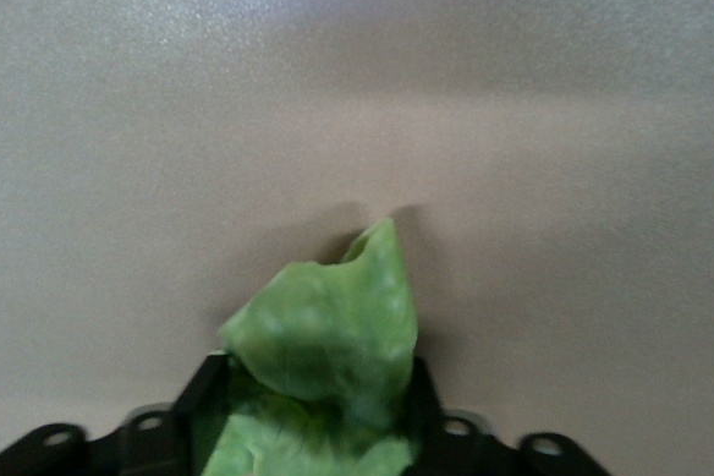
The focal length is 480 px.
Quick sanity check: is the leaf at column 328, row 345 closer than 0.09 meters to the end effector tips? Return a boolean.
True
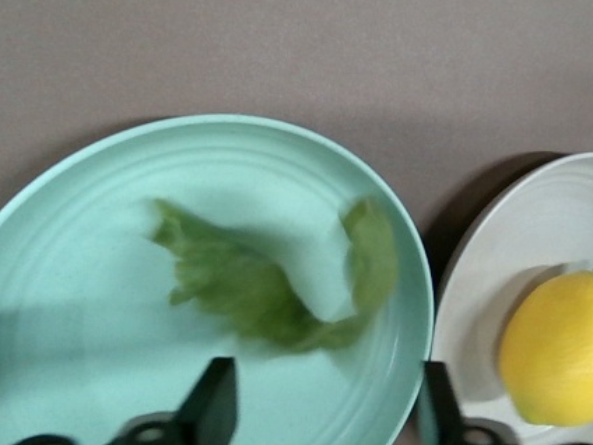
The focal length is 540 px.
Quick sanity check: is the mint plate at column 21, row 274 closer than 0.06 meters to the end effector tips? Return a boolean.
False
